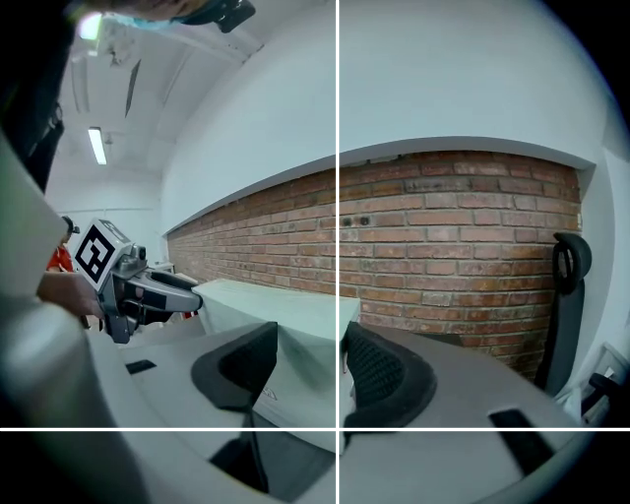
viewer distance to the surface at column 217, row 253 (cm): 121
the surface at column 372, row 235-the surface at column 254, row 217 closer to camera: surface at column 372, row 235
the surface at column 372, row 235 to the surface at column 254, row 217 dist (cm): 70
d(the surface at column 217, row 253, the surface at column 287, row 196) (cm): 93
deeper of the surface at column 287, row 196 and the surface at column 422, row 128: surface at column 287, row 196
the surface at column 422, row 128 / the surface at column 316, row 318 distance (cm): 55
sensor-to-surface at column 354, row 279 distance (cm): 60
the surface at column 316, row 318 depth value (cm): 10
